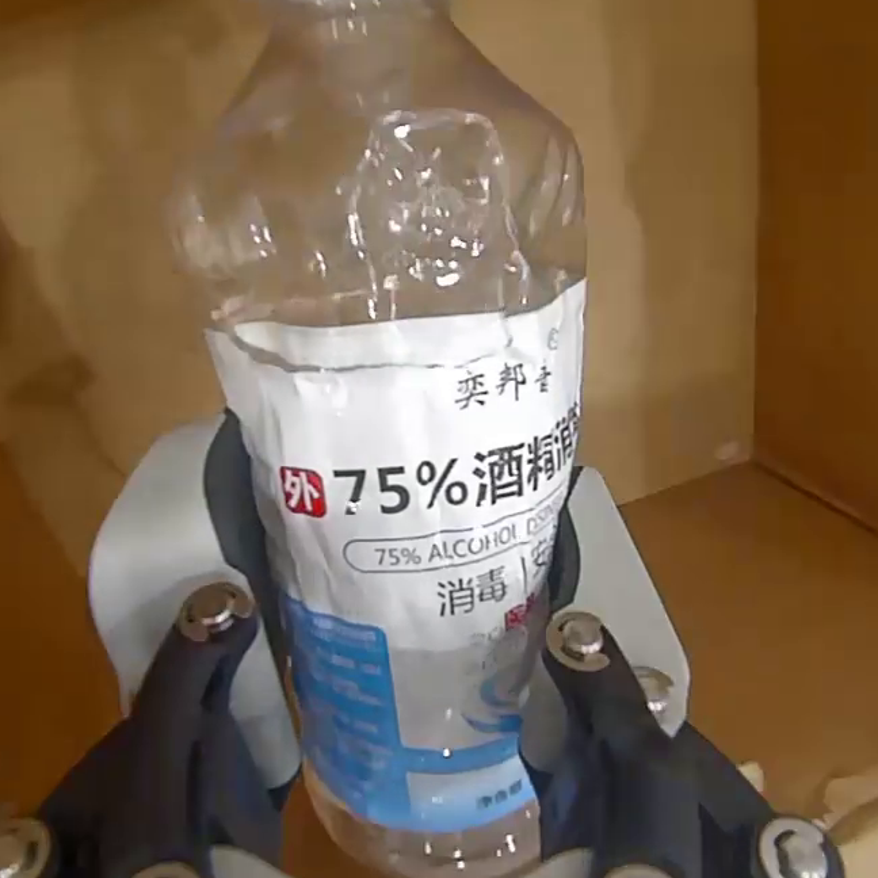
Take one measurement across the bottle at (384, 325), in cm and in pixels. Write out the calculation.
True size ≈ 5.5 cm
Edge pixels: (209, 325), (584, 325)
Size in pixels = 584 − 209 = 375 px
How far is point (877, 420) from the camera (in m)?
0.23
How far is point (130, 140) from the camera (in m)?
0.19
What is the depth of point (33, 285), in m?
0.20
